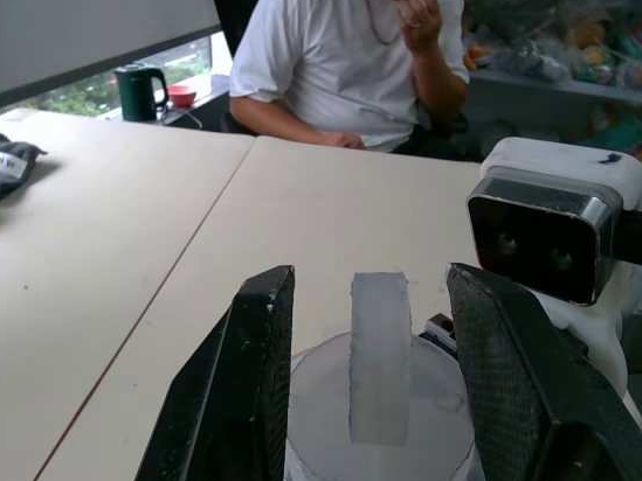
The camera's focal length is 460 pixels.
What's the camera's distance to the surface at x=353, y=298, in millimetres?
The distance between the lens and the surface at x=353, y=298 is 99 millimetres.
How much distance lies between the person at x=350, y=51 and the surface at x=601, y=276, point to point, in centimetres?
From the person at x=350, y=51 to the surface at x=601, y=276 it is 91.9 centimetres.
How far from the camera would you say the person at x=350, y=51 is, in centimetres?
The camera is separated from the person at x=350, y=51 by 95.8 centimetres.
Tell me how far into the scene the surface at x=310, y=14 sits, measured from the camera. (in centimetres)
From the viewpoint of this photo, the surface at x=310, y=14 is 92.2 centimetres away.
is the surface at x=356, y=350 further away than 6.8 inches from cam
nope
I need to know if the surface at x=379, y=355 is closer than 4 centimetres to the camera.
nope
